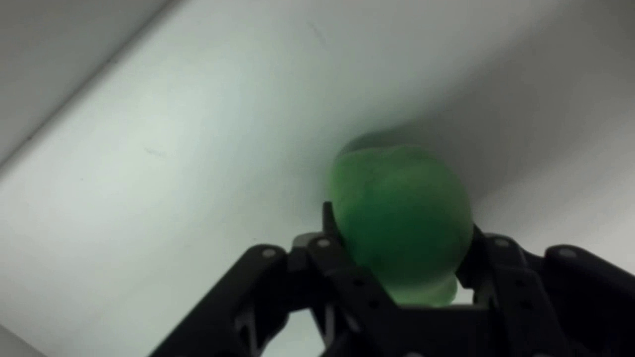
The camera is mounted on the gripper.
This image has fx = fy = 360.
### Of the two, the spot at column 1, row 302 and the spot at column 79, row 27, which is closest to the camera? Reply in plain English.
The spot at column 79, row 27 is the nearer one.

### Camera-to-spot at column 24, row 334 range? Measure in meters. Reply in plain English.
Maybe 0.213 metres.

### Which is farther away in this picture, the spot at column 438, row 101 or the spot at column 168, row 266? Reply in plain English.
The spot at column 168, row 266, it's more distant.

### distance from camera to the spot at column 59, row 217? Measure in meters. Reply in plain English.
Estimated at 0.185 metres.

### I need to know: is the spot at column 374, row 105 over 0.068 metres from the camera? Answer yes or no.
yes

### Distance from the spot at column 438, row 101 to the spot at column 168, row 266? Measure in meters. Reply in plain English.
That's roughly 0.163 metres.

